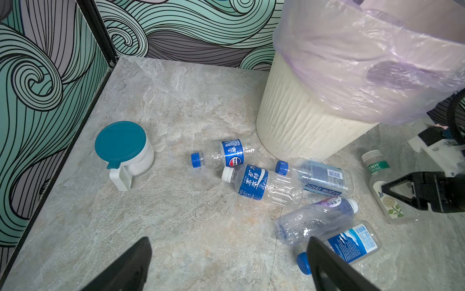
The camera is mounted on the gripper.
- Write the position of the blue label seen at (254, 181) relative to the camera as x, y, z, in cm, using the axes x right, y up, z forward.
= (4.9, -5.8, 31.9)
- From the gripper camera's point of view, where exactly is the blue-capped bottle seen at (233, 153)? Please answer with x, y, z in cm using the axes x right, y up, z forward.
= (0.9, -0.7, 35.1)
